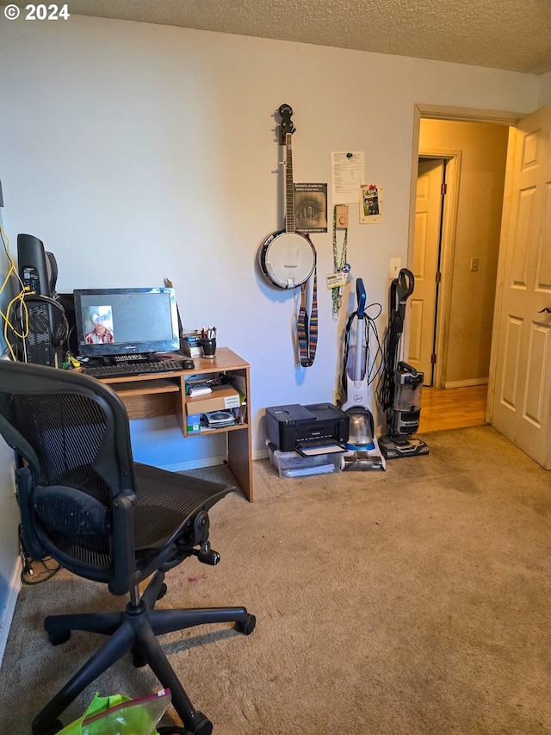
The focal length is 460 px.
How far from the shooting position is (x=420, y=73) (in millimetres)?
2797

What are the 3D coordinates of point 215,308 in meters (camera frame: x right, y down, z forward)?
(-0.35, -0.34, 2.70)

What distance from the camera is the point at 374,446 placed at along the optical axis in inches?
113

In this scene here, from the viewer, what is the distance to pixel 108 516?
1.11 metres

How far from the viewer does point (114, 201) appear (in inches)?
95.2

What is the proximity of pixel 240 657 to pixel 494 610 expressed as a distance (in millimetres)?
919

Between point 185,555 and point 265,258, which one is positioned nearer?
point 185,555

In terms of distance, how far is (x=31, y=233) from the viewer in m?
2.31

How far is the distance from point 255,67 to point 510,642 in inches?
112

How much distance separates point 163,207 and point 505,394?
8.33 ft

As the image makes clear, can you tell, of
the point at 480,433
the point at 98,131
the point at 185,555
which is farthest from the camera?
the point at 480,433

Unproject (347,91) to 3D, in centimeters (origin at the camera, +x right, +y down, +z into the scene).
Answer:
(42, -161, 269)

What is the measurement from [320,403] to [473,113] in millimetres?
2083

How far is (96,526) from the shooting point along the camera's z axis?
112 cm

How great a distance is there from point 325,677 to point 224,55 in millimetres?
2823

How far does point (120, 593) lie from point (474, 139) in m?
4.28

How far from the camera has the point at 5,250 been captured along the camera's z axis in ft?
7.30

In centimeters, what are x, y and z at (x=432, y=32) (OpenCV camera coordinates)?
(83, -178, 245)

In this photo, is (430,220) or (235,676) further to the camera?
(430,220)

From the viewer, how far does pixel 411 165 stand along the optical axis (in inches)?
115

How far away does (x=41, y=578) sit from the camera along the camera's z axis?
186 centimetres

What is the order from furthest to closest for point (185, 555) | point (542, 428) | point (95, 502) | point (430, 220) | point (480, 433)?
point (430, 220) → point (480, 433) → point (542, 428) → point (185, 555) → point (95, 502)

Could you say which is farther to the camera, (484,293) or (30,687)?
(484,293)
